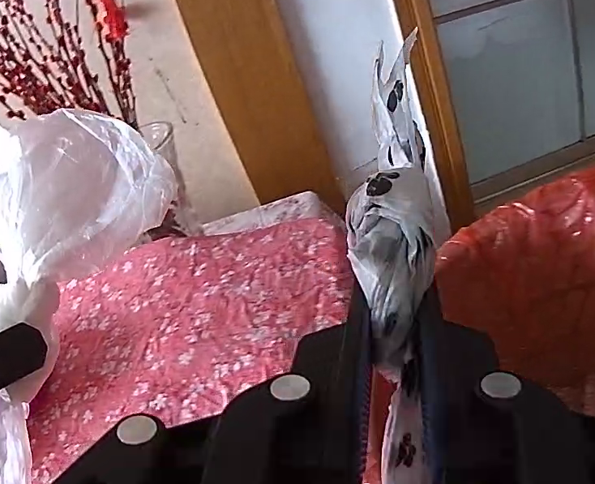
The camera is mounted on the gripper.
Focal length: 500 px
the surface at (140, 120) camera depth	0.903 m
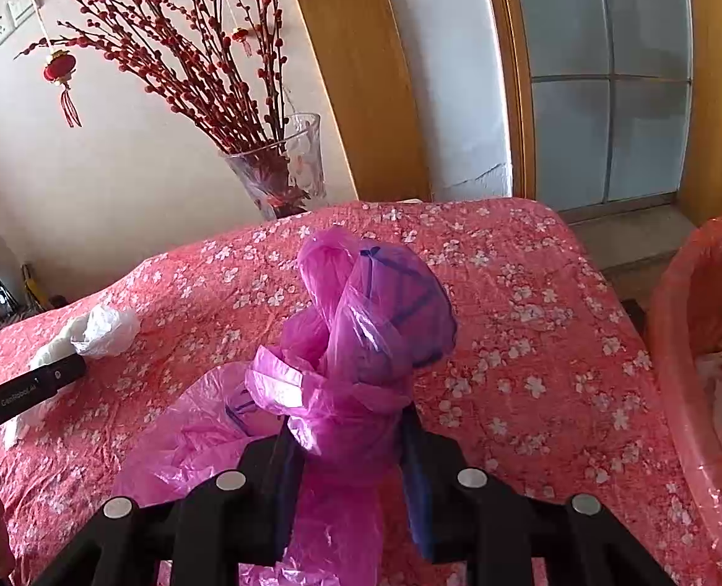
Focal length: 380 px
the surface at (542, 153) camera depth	1.098 m
